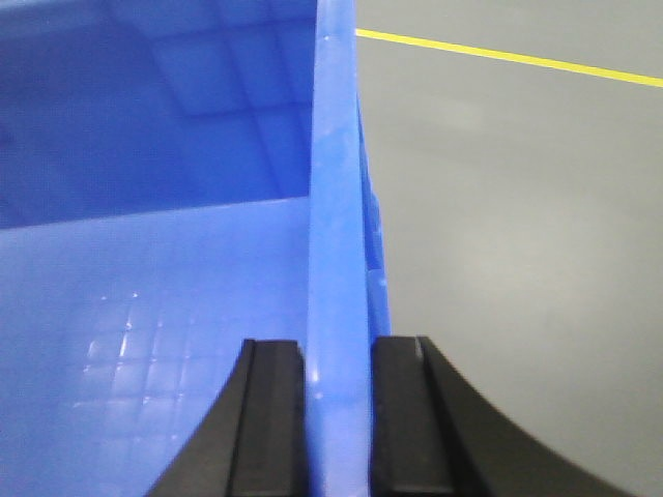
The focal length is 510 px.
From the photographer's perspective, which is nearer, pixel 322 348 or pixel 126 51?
pixel 322 348

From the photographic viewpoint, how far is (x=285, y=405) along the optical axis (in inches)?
3.78

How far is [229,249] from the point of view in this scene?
40.8 centimetres

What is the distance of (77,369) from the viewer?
0.335m

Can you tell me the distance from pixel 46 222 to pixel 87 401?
0.637 ft

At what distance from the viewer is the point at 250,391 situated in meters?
0.097

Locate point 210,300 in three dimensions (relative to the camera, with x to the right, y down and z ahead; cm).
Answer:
(-8.3, 4.7, 36.4)

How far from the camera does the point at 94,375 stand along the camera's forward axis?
12.99 inches

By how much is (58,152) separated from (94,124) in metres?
0.046

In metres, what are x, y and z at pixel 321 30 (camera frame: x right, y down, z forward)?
(-0.003, -0.078, 0.199)

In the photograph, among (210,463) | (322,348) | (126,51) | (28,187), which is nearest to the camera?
(210,463)

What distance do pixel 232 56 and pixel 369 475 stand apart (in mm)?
238

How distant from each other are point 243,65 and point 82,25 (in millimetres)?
82

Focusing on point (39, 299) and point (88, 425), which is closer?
point (88, 425)

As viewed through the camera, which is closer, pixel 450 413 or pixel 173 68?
pixel 450 413

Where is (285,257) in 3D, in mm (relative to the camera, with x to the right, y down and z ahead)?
(-33, 18, 394)

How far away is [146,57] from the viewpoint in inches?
10.77

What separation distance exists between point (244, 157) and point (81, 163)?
0.345ft

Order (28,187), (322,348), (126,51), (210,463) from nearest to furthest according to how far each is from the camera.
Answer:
(210,463) → (322,348) → (126,51) → (28,187)

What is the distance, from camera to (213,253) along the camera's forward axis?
40.5 centimetres

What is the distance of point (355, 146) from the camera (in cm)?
14.3

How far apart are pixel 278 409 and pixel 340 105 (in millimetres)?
92

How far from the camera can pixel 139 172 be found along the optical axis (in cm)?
33.2
